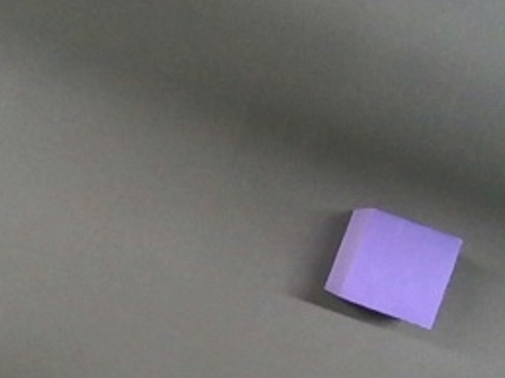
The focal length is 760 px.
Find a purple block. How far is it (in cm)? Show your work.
Position in the image: (392, 269)
Opposite edges: (378, 310), (409, 222)
Apparent span = sqrt((409 - 378)**2 + (310 - 222)**2) = 93 px
True span ~ 5.8 cm
Distance = focal length * true span / apparent span = 760 * 5.8 / 93 = 47.4 cm
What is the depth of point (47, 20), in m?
0.54
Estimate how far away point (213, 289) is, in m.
0.54
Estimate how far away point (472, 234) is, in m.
0.53
